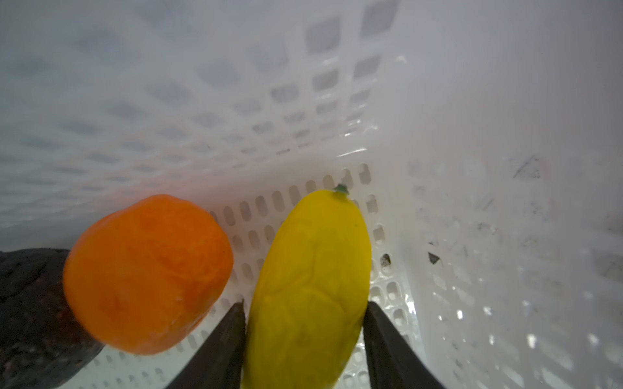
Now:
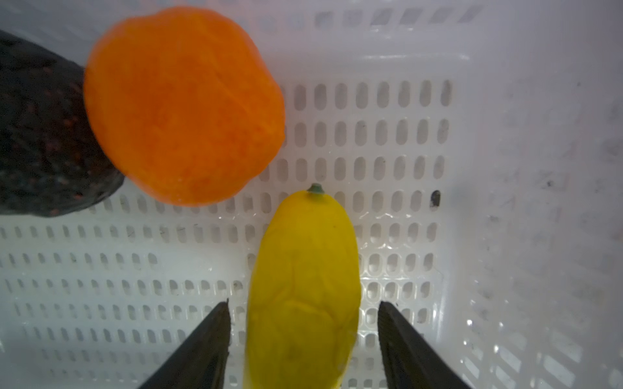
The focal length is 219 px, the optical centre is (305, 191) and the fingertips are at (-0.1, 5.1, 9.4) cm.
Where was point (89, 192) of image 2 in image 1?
[86, 356]
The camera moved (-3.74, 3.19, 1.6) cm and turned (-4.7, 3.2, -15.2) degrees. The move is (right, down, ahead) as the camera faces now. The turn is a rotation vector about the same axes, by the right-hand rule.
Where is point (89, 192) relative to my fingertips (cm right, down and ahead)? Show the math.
Match in image 1: (86, 356)
Lens distortion: small, but non-square pixels can throw off triangulation
Depth by eye ≈ 8.0 cm
Right of the camera = (x - centre x) · depth / focal length = (89 - 305) · 8.0 / 219 = -7.9 cm
Down from the camera = (y - centre y) · depth / focal length = (192 - 191) · 8.0 / 219 = 0.0 cm
Offset = (right, down, depth) - fingertips = (-7.9, 0.0, 8.0) - (-0.1, 5.1, 9.4) = (-7.8, -5.1, -1.4) cm
Between the fingers? no
